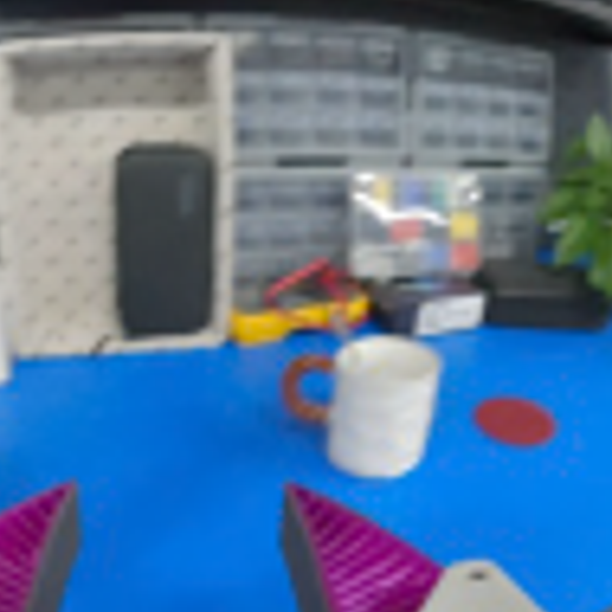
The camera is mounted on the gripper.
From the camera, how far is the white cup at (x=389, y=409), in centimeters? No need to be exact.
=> 42 cm
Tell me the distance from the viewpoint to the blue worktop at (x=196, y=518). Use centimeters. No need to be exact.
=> 39 cm
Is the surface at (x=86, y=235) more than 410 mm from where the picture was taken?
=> Yes
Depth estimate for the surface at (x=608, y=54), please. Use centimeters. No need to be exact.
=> 101 cm
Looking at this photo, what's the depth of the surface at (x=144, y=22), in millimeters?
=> 581 mm
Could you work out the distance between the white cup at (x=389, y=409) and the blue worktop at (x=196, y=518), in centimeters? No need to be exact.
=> 16 cm
